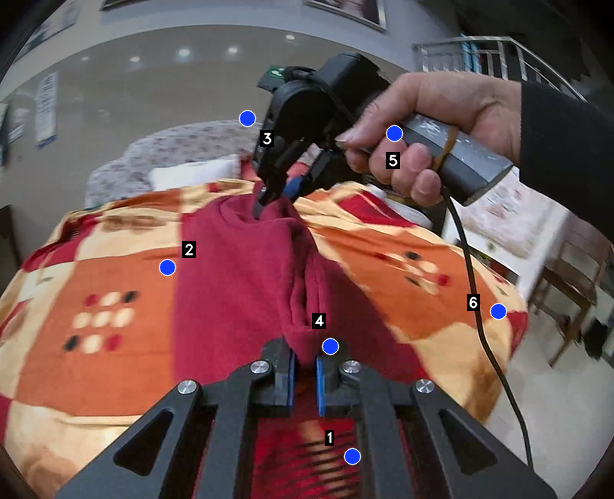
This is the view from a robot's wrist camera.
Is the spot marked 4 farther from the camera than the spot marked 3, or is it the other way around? The spot marked 3
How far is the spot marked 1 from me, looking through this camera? 12.2 cm
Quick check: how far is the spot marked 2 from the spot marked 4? 35.7 cm
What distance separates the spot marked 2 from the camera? 35.0 cm
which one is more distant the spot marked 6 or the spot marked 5 The spot marked 6
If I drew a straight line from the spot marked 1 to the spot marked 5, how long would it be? 22.1 cm
